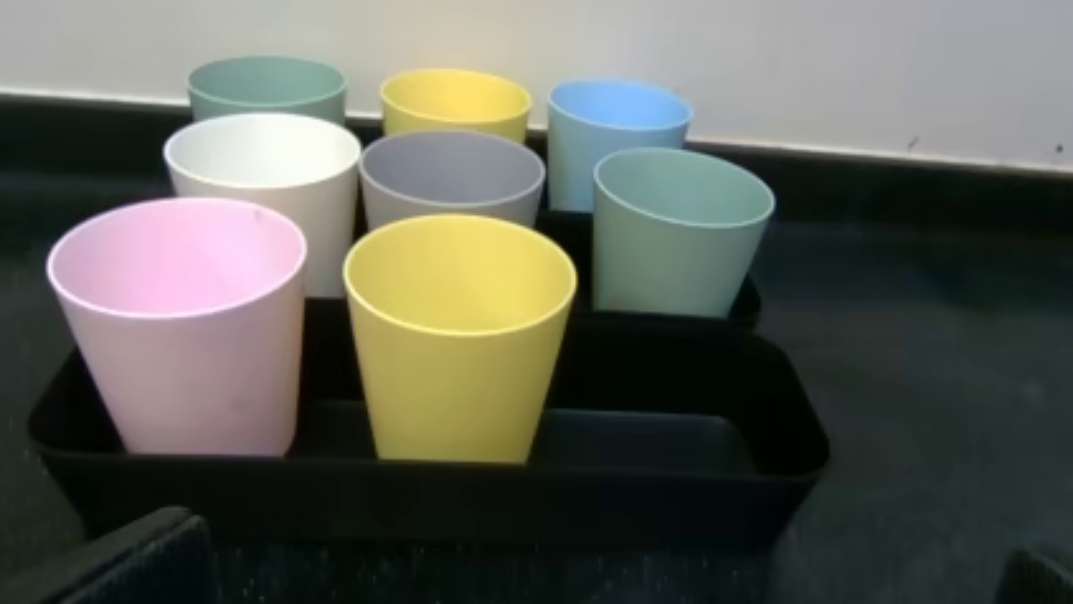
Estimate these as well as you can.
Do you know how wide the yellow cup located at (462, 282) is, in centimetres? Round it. 6 cm
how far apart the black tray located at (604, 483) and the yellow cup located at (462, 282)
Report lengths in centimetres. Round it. 9 cm
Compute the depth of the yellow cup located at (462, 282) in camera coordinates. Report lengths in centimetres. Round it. 30 cm
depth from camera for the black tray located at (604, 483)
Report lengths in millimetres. 270 mm
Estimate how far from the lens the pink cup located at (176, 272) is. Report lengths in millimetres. 295 mm
